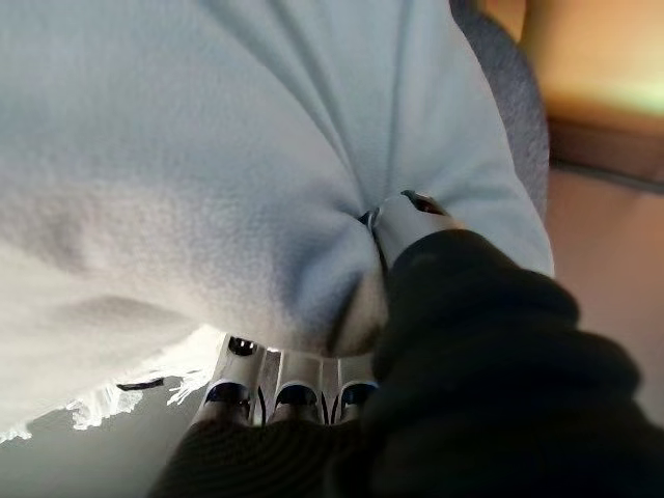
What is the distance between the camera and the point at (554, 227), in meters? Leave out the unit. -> 0.912
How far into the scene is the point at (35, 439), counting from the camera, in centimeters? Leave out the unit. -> 82.4
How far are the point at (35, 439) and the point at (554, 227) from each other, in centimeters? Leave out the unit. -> 151.3
